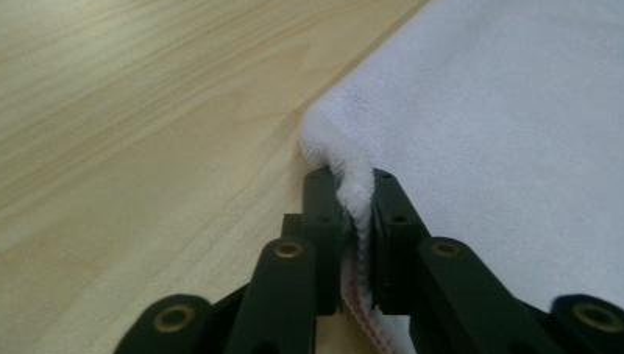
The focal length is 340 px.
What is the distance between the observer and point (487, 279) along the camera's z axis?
0.061m

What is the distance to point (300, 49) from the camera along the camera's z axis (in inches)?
5.92

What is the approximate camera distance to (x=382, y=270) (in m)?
0.077

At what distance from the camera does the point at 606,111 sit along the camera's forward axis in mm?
174

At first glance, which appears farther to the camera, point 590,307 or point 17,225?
point 17,225

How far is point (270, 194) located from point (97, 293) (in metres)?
0.058

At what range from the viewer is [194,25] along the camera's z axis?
144 millimetres

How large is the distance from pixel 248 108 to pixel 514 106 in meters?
0.127

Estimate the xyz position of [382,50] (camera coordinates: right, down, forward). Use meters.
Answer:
(0.033, -0.059, 0.157)

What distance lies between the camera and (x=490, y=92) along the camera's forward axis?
0.164 meters

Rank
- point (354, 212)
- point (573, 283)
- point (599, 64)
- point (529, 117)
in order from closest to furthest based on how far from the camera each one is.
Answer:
point (354, 212) < point (573, 283) < point (529, 117) < point (599, 64)

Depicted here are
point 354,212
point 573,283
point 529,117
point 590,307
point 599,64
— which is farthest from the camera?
point 599,64

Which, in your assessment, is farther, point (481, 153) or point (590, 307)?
point (481, 153)

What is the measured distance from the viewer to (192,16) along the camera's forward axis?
147mm

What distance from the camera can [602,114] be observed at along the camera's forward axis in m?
0.172

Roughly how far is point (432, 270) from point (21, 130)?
5.16 inches

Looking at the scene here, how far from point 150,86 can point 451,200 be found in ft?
0.383

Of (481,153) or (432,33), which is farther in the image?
(432,33)

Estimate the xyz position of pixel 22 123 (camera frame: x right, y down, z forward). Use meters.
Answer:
(-0.095, -0.017, 0.111)

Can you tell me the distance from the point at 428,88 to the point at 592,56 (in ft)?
0.407

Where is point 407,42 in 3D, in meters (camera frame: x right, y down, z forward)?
(0.047, -0.065, 0.163)

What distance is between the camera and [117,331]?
91 mm

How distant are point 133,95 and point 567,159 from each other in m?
0.182
